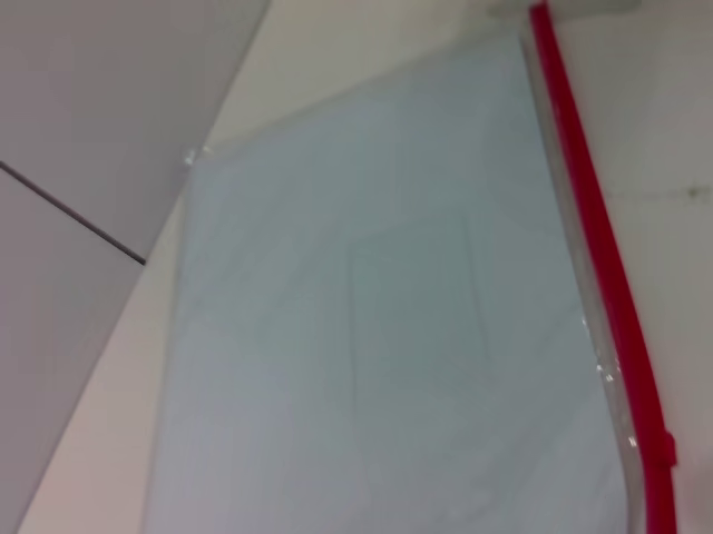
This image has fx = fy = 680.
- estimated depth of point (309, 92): 415 mm
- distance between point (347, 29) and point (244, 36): 84 mm
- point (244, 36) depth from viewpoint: 470 mm
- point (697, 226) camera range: 247 mm
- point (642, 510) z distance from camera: 215 mm
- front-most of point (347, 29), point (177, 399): point (177, 399)
